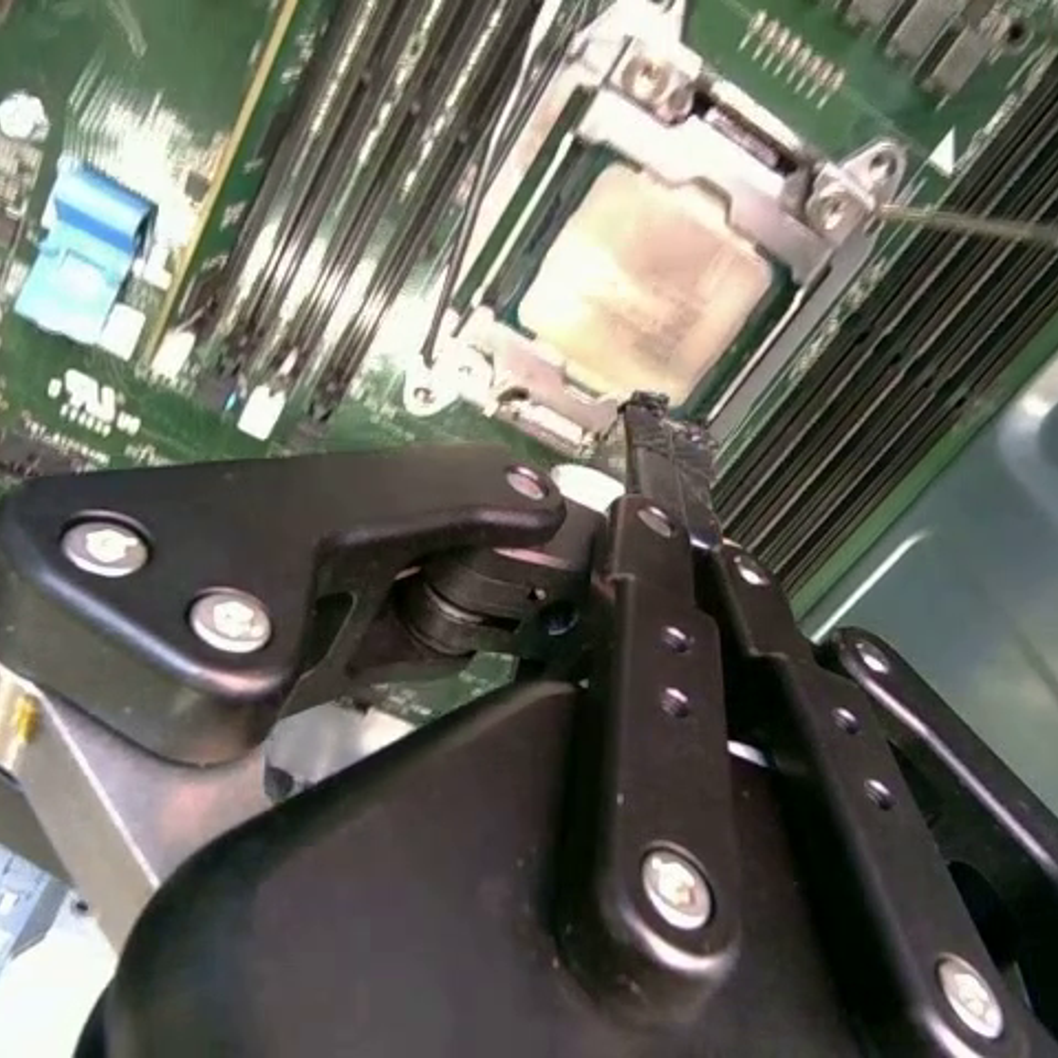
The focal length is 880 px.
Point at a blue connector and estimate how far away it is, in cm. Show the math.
Location: (87, 243)
Edge pixels: (62, 335), (113, 178)
Span in pixels = sqrt((113 - 62)^2 + (335 - 178)^2) = 165 px
True span ≈ 3.4 cm
Distance from the camera = focal length * true span / span in pixels = 880 * 3.4 / 165 = 18.1 cm
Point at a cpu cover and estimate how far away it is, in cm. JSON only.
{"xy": [847, 188], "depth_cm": 17.7}
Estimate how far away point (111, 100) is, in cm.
16.6
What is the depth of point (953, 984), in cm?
6.4
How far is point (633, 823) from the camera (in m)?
0.066
